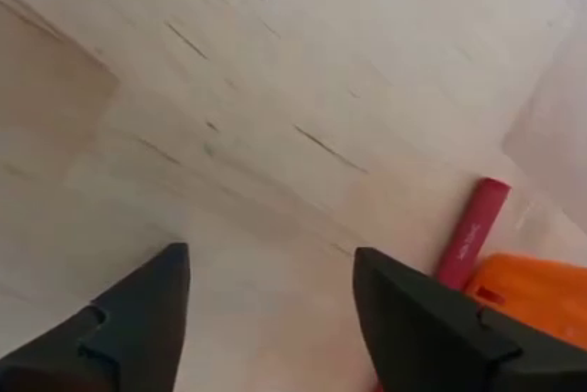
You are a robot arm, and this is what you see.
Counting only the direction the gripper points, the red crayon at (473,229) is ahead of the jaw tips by 0.024 m.
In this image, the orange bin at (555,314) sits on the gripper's right.
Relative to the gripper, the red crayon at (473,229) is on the right.
